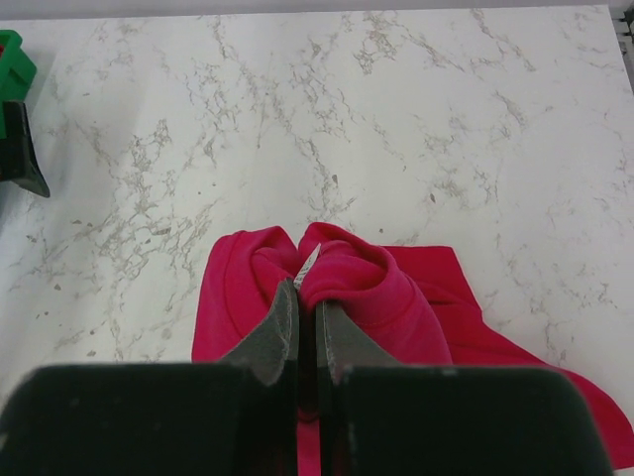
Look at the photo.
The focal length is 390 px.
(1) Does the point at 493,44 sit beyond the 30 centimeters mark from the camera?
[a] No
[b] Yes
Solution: [b]
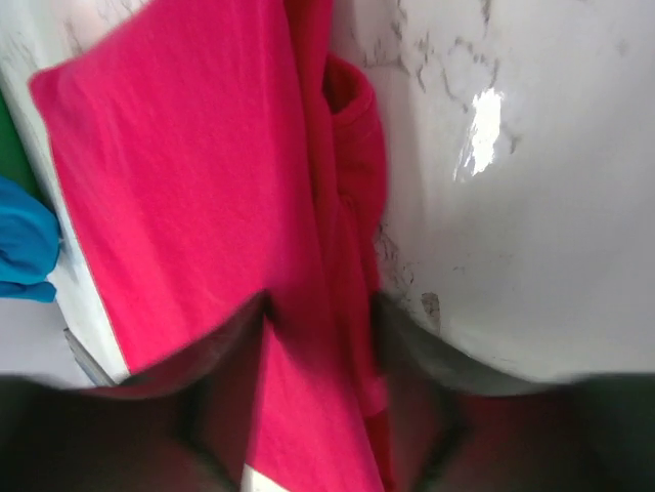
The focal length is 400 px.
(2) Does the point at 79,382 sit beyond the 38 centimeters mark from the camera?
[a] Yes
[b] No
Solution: [a]
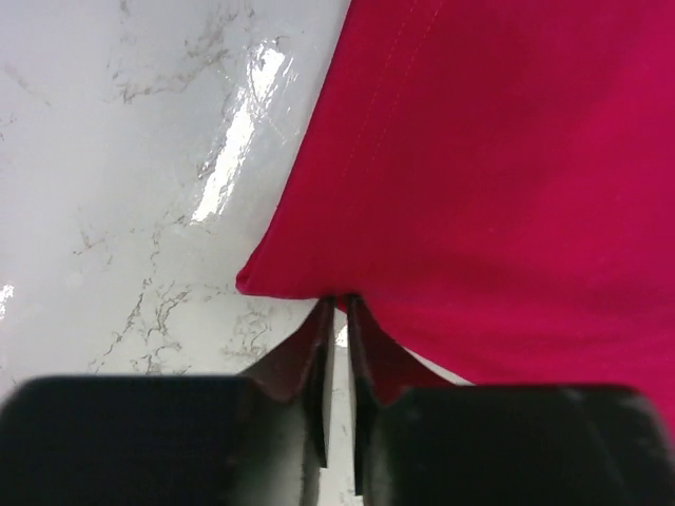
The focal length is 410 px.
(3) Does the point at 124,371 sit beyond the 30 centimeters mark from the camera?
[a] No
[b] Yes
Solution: [a]
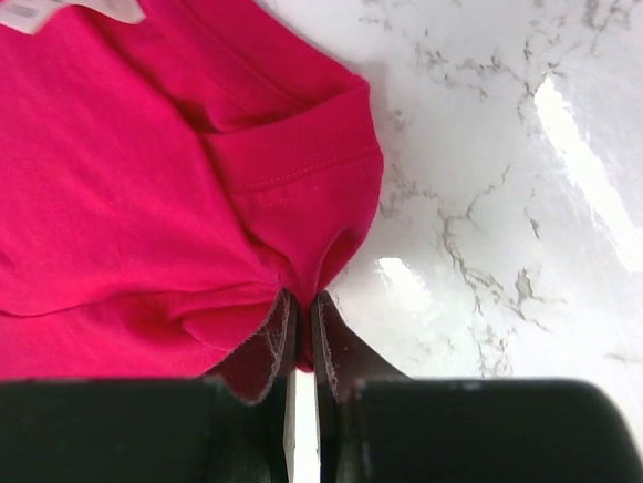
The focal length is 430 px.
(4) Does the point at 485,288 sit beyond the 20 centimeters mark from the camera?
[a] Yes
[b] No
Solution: [b]
